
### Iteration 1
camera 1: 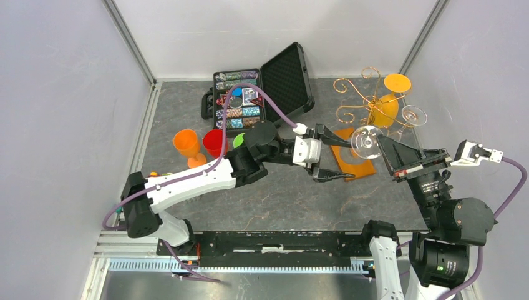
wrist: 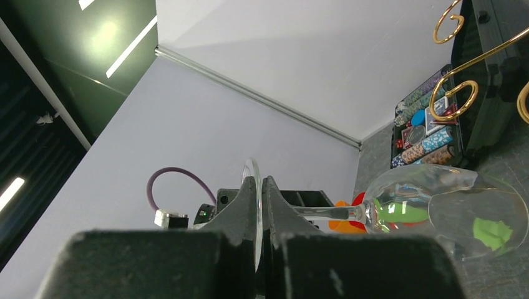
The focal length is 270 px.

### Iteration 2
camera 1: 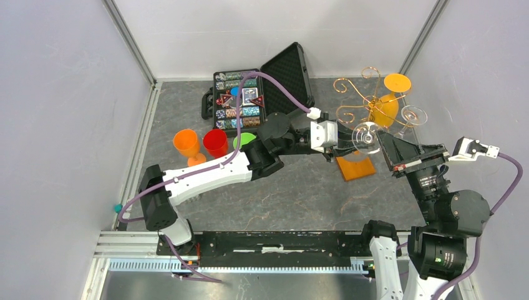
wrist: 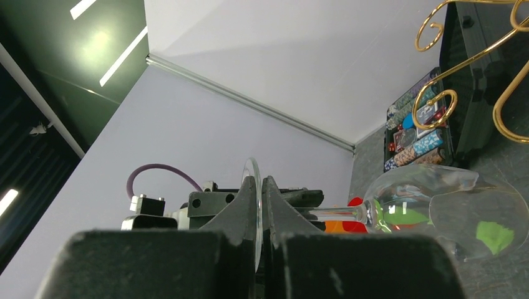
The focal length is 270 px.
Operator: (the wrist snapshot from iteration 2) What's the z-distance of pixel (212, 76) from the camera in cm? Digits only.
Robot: 110.5
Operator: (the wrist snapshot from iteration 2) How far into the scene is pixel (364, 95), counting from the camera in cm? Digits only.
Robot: 93.4
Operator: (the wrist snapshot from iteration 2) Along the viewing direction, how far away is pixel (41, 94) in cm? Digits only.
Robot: 204.7
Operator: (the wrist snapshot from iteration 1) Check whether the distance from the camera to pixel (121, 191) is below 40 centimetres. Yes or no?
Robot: No
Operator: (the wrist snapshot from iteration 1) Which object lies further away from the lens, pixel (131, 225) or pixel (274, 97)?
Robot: pixel (274, 97)
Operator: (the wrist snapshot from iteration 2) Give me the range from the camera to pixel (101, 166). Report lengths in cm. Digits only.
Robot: 89.7
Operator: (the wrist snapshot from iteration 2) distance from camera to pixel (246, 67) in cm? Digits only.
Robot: 100.3
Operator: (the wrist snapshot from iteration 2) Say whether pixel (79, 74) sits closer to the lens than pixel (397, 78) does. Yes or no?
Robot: No
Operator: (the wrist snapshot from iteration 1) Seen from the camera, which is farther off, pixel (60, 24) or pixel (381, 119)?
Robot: pixel (60, 24)
